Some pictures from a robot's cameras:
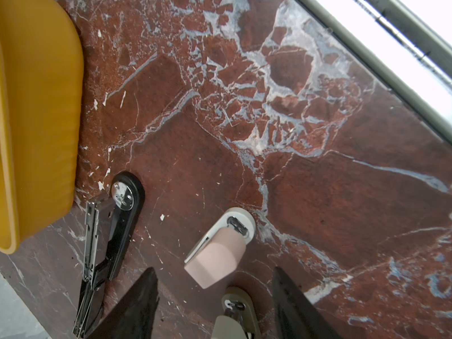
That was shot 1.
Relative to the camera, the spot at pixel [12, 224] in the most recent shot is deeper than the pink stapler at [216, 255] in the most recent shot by 4 cm.
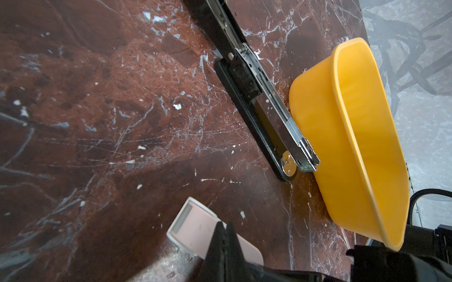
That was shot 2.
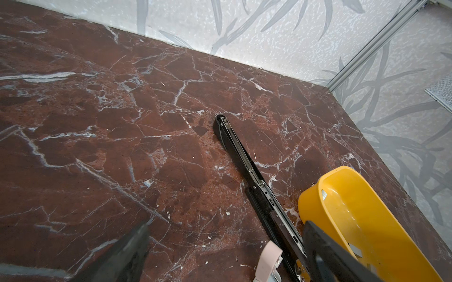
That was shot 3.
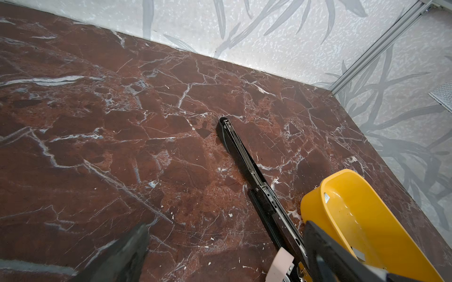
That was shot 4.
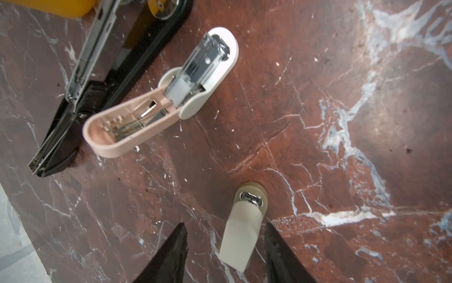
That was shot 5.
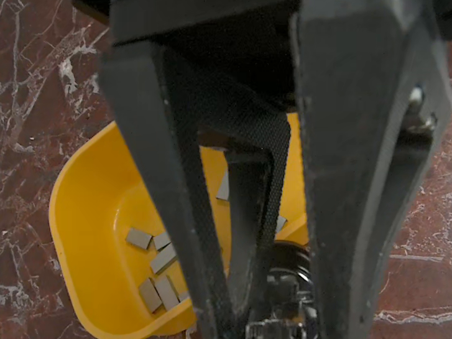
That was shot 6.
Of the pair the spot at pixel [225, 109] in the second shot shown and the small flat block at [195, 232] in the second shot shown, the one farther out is the spot at pixel [225, 109] in the second shot shown.
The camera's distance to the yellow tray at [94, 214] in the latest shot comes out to 38 cm.
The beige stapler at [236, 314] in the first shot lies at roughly 17 cm from the camera.
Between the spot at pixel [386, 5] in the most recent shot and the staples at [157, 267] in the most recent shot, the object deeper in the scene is the staples at [157, 267] in the most recent shot.
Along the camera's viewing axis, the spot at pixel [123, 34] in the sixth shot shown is 11 cm out.
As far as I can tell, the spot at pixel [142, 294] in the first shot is 7 cm from the camera.
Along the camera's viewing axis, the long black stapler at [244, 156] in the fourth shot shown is 29 cm out.
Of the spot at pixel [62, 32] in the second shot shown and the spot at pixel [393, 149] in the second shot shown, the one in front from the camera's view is the spot at pixel [62, 32] in the second shot shown.
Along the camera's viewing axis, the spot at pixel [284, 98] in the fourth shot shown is 52 cm out.
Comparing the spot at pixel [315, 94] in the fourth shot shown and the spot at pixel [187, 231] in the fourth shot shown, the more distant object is the spot at pixel [315, 94] in the fourth shot shown.
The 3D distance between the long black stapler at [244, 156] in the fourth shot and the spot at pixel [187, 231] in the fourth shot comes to 14 cm.
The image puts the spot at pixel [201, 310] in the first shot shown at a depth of 20 cm.
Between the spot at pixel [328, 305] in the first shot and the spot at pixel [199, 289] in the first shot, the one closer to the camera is the spot at pixel [328, 305] in the first shot.
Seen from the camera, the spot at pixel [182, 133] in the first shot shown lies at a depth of 15 cm.
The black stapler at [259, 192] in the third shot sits 26 cm from the camera.
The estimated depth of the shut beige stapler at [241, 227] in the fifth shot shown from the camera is 10 cm.
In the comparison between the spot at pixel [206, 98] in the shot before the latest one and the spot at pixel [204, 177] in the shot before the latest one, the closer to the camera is the spot at pixel [206, 98] in the shot before the latest one.
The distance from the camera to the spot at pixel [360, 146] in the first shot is 11 cm.
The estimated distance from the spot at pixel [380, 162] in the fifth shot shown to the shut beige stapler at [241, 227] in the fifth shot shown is 10 cm.
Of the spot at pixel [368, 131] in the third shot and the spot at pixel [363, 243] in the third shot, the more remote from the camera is the spot at pixel [368, 131] in the third shot.
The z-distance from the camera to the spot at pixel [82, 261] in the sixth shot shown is 34 cm.
